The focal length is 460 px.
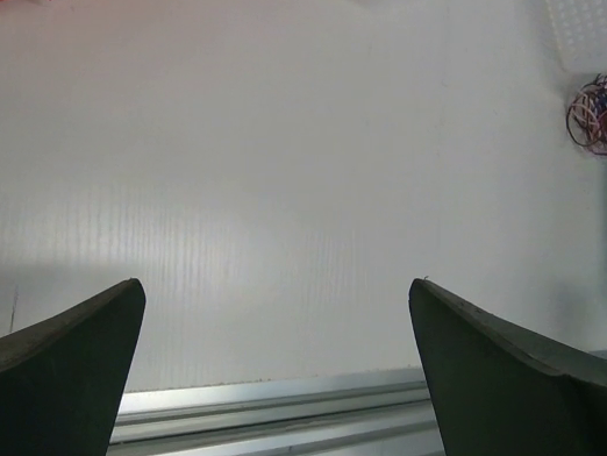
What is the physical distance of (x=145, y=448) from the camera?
280mm

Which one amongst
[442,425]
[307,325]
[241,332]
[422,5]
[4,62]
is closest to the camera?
[442,425]

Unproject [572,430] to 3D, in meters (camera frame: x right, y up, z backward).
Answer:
(0.040, -0.030, -0.068)

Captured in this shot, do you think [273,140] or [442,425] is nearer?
[442,425]

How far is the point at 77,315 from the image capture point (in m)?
0.105

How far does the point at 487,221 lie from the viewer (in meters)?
0.475

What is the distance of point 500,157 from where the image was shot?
19.30 inches

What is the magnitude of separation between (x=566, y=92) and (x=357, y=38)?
0.331m

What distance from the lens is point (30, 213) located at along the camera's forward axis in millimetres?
247

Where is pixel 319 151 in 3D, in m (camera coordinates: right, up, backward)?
(0.012, 0.059, -0.359)

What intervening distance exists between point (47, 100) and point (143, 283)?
0.120 metres

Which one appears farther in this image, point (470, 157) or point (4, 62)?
point (470, 157)

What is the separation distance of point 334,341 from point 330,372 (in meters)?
0.025

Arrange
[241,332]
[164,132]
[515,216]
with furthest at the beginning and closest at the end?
[515,216]
[241,332]
[164,132]

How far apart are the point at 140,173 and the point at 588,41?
0.528 meters

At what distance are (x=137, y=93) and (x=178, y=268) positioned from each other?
0.113 metres

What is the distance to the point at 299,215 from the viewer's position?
0.347m

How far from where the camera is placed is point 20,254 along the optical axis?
0.244 meters

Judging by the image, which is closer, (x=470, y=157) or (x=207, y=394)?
(x=207, y=394)

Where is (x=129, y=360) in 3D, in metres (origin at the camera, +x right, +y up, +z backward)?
(-0.052, -0.039, -0.133)

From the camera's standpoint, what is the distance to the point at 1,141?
0.240 m

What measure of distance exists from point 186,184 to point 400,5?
0.864 feet

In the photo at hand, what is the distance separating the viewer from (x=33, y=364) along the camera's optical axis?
0.081 m
